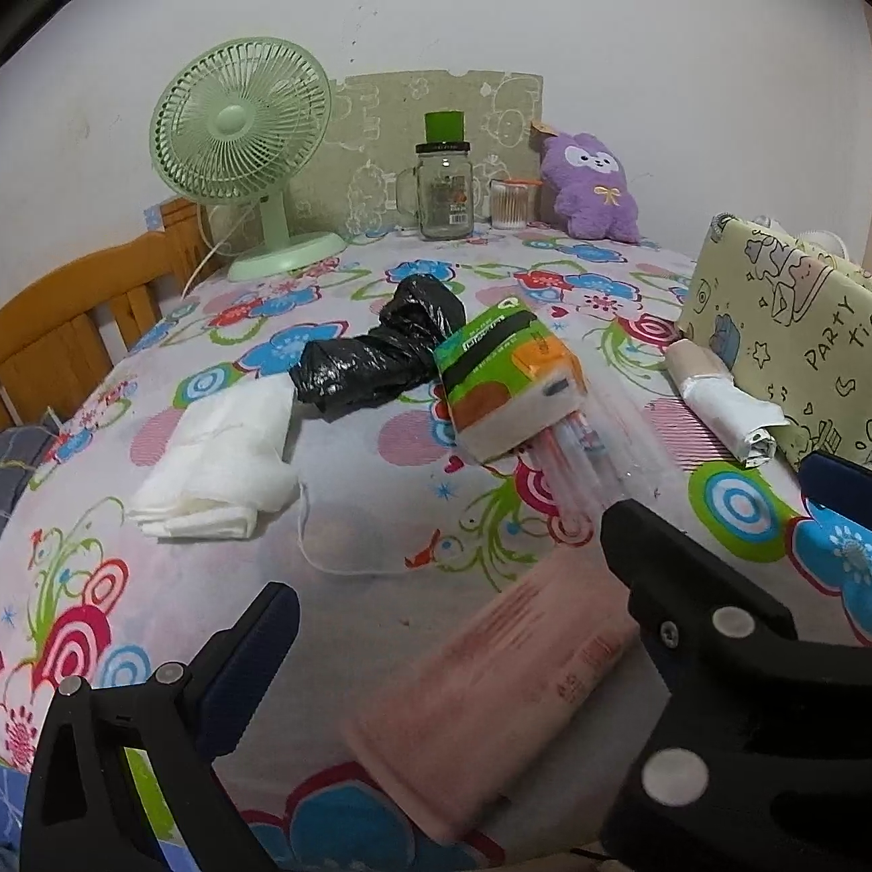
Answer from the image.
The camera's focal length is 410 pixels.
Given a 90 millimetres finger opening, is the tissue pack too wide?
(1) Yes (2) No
(2) No

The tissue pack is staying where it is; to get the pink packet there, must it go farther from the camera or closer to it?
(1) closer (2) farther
(2) farther

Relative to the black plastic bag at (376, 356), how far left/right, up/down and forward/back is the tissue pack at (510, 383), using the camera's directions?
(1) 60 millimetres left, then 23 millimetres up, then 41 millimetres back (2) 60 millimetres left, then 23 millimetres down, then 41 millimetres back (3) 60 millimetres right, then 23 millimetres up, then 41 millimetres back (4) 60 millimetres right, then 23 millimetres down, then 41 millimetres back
(4) 60 millimetres right, then 23 millimetres down, then 41 millimetres back

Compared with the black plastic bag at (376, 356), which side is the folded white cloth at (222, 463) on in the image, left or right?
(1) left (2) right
(1) left

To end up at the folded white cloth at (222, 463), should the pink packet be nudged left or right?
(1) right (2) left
(2) left

